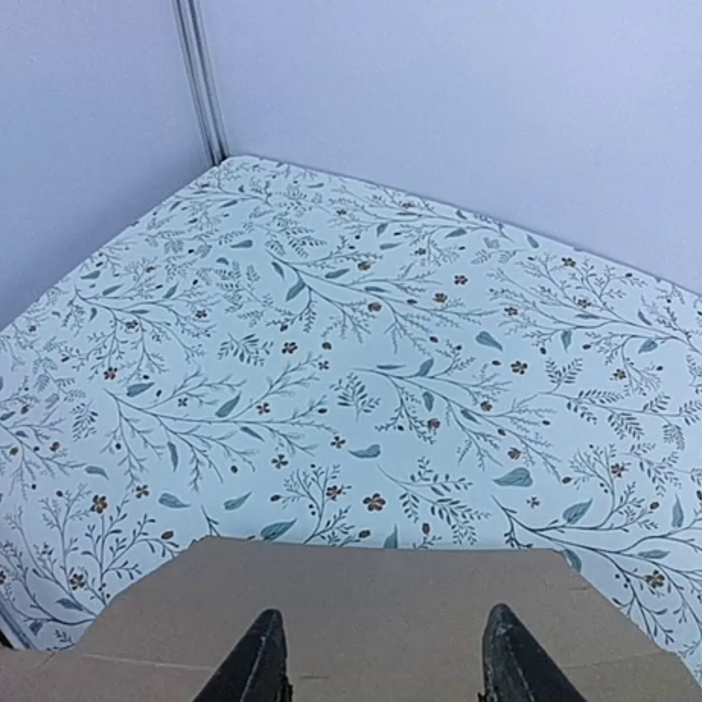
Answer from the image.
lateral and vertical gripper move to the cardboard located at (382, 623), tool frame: right: 0.003 metres and down: 0.165 metres
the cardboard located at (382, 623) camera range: 0.275 metres
